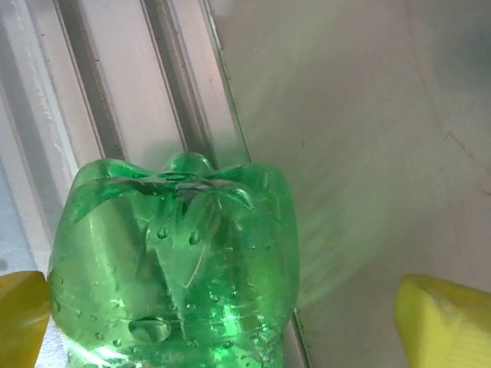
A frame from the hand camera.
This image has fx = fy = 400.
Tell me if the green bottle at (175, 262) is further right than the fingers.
No
